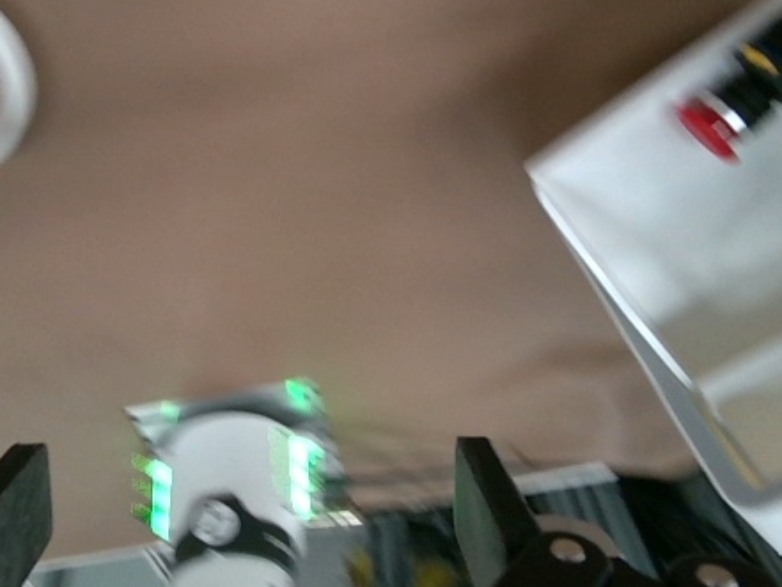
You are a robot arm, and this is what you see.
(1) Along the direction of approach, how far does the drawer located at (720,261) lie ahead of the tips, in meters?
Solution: Around 0.259 meters.
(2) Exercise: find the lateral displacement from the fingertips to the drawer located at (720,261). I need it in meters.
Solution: Right 0.270 meters.
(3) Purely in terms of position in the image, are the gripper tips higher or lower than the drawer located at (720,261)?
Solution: Lower.
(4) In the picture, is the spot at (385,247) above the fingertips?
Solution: Yes.
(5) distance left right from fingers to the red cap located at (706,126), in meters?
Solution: Right 0.224 meters.
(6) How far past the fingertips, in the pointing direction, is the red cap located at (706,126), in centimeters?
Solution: Around 20.3 centimeters.
